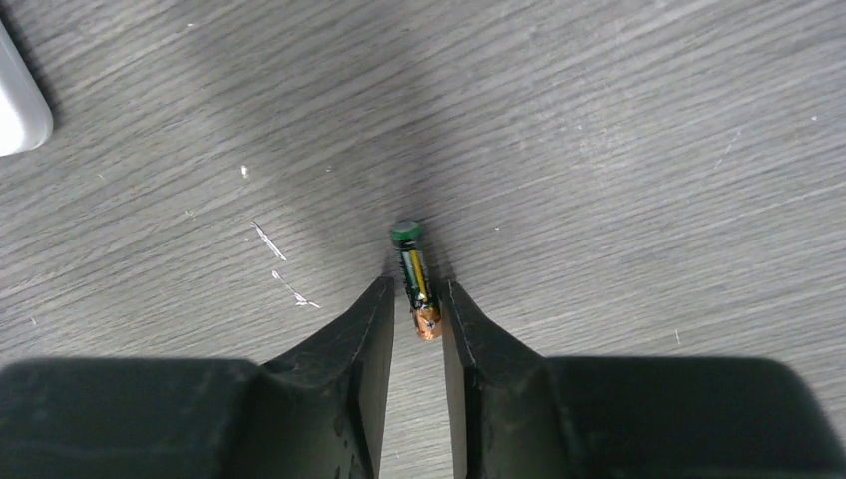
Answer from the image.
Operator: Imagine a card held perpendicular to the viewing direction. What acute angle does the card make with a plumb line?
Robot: 63°.
